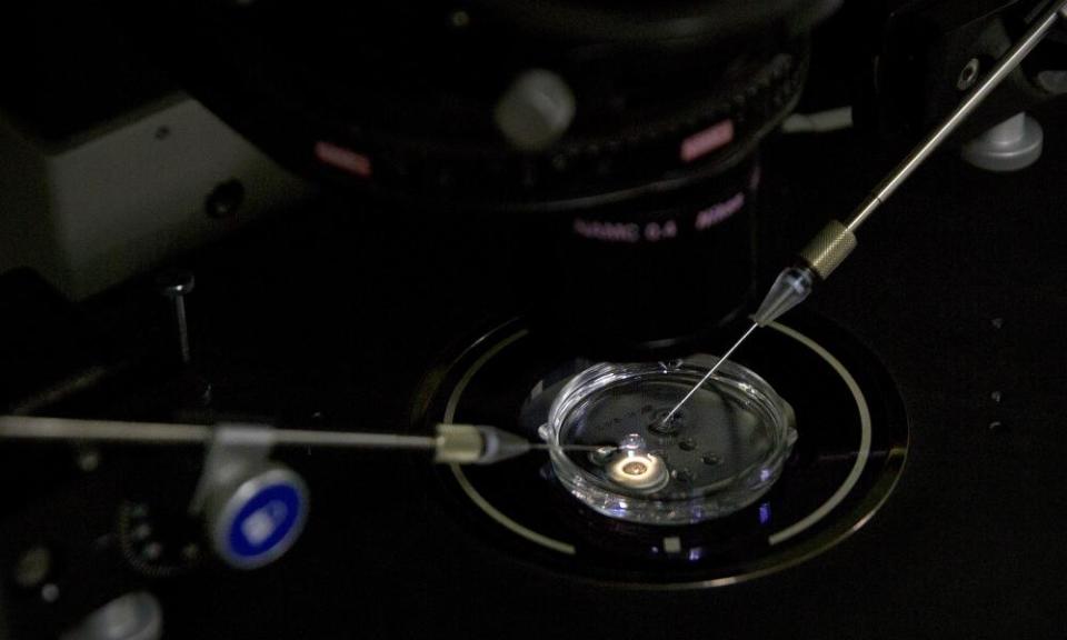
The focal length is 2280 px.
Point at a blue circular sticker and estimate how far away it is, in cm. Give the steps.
Location: (265, 521)
Endpoints: (233, 555), (296, 488)
Span in pixels = √((296 - 233)² + (555 - 488)²) = 92 px
True span ≈ 1.7 cm
Depth = focal length × true span / span in pixels = 2280 × 1.7 / 92 = 42.1 cm
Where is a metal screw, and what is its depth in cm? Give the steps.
Location: (177, 296)
Endpoints: (173, 272), (187, 363)
Span in pixels = √((187 - 173)² + (363 - 272)²) = 92 px
True span ≈ 2.0 cm
Depth = focal length × true span / span in pixels = 2280 × 2.0 / 92 = 49.6 cm
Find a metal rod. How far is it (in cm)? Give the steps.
Location: (350, 438)
Endpoints: (272, 436), (435, 442)
Span in pixels = √((435 - 272)² + (442 - 436)²) = 163 px
True span ≈ 3.3 cm
Depth = focal length × true span / span in pixels = 2280 × 3.3 / 163 = 46.2 cm
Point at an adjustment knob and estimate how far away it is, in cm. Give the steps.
Location: (257, 516)
Endpoints: (217, 553), (299, 477)
Span in pixels = √((299 - 217)² + (553 - 477)²) = 112 px
True span ≈ 2.1 cm
Depth = focal length × true span / span in pixels = 2280 × 2.1 / 112 = 42.8 cm
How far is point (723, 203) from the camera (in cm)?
43.5
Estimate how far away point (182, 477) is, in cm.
45.8
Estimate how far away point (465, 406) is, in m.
0.524
